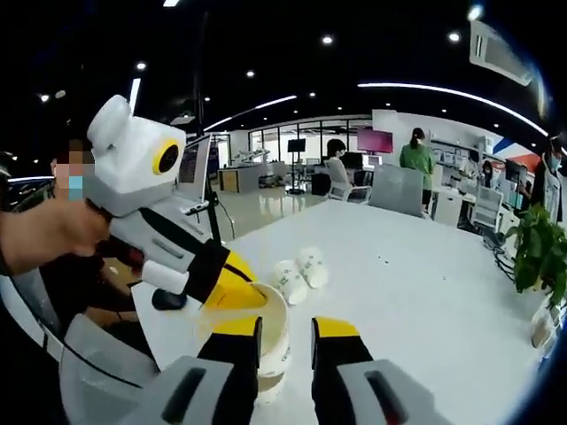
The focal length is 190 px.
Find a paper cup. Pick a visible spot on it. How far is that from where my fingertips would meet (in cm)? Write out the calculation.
Where the fingertips would meet: at (300, 302), depth ~ 12.8 cm
Paper cup: at (314, 270), depth ~ 41.2 cm
Ahead = object depth - fingertip depth = 41.2 - 12.8 = 28.4 cm
Right of the fingertips ~ 5.5 cm
Down from the fingertips ~ 4.4 cm
Distance = sqrt(ahead**2 + right**2 + down**2) = sqrt(28.4**2 + 5.5**2 + 4.4**2) = 29.3 cm
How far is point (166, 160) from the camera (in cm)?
10.7
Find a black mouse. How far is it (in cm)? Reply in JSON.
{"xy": [164, 300], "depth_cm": 34.6}
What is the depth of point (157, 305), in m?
0.34
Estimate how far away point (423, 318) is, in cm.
28.3
